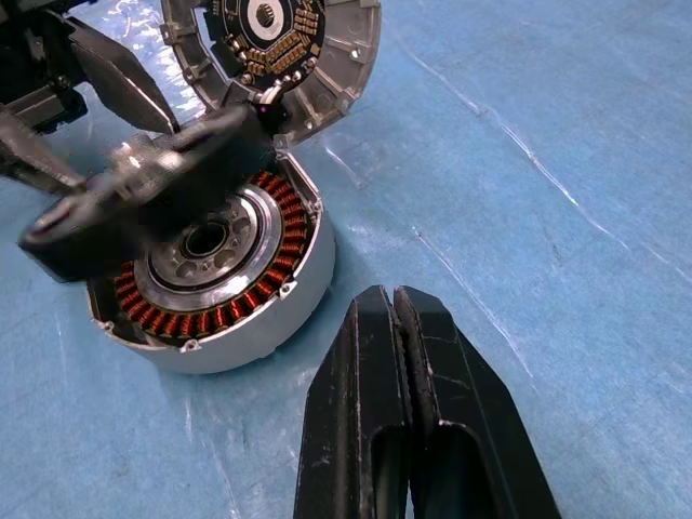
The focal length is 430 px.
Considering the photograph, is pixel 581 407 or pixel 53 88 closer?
pixel 581 407

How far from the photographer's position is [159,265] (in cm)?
15.2

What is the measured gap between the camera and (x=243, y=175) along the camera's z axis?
0.359 feet

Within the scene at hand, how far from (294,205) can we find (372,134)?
7.0 cm

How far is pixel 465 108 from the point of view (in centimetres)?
20.3

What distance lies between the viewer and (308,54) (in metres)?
0.151

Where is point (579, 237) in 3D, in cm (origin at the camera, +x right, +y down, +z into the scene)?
(8.8, -0.9, 15.6)

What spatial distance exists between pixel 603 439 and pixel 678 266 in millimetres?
66

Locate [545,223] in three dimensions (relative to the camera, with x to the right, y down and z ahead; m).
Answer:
(0.079, -0.015, 0.162)

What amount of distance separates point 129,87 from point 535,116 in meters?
0.169

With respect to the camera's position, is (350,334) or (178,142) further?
(178,142)

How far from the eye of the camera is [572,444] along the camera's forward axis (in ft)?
0.400

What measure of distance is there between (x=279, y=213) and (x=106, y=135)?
153 mm

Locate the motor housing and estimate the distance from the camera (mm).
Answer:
[212, 292], 141 mm

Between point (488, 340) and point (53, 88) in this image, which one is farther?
point (53, 88)

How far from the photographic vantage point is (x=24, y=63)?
0.160 m

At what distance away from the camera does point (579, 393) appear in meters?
0.130

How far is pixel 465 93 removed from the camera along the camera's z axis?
0.209 m
